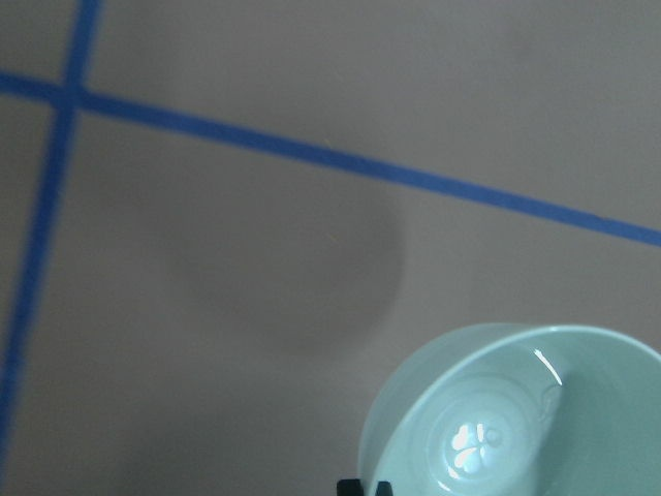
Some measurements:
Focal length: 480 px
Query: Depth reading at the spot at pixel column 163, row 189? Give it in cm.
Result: 23.7 centimetres.
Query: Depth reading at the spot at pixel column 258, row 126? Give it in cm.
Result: 24.4 centimetres.
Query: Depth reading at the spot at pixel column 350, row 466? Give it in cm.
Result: 28.4 centimetres.
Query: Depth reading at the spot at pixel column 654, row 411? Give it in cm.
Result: 17.7 centimetres.
